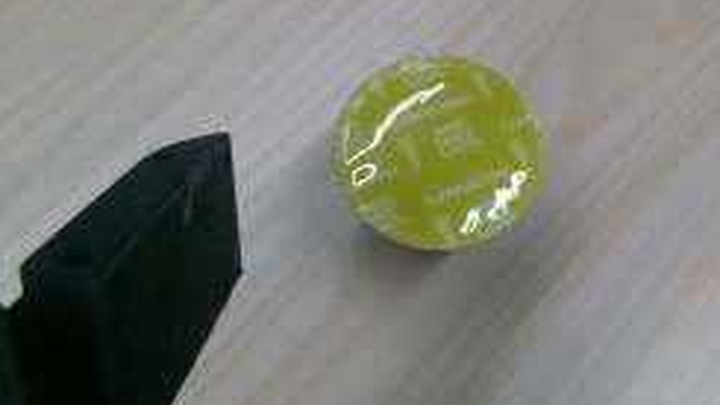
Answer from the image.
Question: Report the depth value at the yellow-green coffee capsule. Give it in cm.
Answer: 16.0 cm

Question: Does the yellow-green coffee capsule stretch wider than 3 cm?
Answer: Yes

